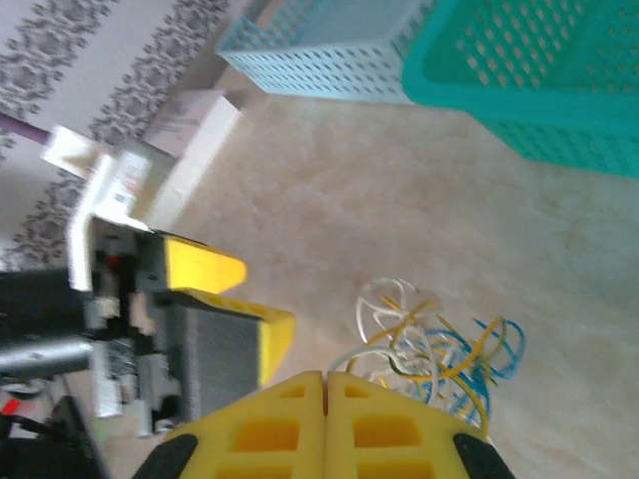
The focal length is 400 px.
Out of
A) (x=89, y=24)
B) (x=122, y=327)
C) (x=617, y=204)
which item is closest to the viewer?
(x=122, y=327)

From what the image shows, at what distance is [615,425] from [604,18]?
0.263m

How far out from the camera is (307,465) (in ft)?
0.183

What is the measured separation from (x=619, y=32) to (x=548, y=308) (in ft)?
0.645

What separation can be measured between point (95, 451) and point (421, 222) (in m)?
0.406

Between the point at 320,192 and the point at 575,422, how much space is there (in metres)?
0.264

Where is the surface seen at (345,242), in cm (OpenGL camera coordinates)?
(2.2, -0.3, -33.5)

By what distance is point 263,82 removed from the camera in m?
0.495

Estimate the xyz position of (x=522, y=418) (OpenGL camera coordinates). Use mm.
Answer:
(107, -94, -206)

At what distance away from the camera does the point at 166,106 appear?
0.680 metres

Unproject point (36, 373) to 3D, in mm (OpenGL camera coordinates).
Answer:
(-135, -64, -187)

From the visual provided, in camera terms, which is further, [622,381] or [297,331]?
[297,331]

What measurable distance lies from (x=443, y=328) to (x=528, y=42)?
7.58 inches

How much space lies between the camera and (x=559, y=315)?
217mm

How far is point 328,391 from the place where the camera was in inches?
3.10

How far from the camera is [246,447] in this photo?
7.0 cm

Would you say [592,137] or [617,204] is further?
[617,204]

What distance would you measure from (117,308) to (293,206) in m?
0.230

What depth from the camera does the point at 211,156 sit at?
1.759ft

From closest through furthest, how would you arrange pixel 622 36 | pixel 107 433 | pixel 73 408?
pixel 622 36 < pixel 107 433 < pixel 73 408

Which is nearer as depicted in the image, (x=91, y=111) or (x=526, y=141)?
(x=526, y=141)

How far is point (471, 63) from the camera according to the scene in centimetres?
23.9

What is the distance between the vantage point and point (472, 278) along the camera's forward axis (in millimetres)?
255
